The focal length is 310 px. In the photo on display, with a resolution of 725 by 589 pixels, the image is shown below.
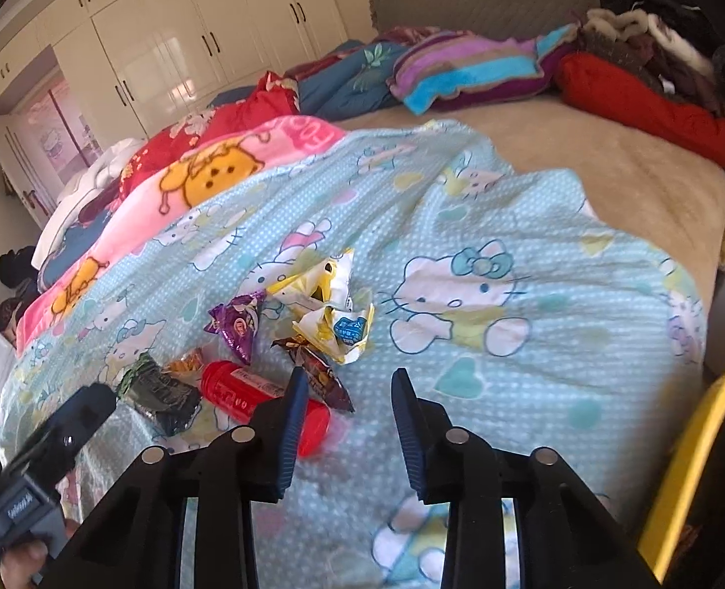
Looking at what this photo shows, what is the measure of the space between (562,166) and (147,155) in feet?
2.92

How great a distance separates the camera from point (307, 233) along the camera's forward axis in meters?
0.30

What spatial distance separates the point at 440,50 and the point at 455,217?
51.9 centimetres

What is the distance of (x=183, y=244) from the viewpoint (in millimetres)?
398

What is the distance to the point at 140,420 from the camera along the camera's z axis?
202mm

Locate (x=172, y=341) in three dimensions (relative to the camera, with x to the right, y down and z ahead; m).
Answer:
(-0.183, 0.045, 0.253)

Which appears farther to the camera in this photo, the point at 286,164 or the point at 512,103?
the point at 512,103

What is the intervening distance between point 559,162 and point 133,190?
0.75m

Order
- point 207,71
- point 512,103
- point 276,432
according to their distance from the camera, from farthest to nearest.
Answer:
1. point 207,71
2. point 512,103
3. point 276,432

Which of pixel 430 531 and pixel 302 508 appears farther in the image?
pixel 302 508

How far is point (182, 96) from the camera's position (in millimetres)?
1750

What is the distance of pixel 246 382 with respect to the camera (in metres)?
0.17

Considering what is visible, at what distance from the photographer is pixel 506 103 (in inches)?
20.63

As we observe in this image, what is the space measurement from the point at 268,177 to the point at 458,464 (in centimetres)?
47.5

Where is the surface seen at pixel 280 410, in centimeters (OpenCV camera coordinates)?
(-2.6, 3.7, 9.0)

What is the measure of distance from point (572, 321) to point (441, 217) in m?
0.15

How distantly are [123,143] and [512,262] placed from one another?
1.38m

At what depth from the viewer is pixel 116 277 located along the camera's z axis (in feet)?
1.26

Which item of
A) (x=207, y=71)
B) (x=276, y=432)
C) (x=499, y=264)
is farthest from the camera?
(x=207, y=71)

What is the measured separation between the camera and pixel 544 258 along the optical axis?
19.7 centimetres

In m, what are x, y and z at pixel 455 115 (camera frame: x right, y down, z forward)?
(0.188, -0.356, 0.512)

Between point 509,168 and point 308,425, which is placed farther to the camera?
point 509,168

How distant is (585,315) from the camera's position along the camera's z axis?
0.16 metres
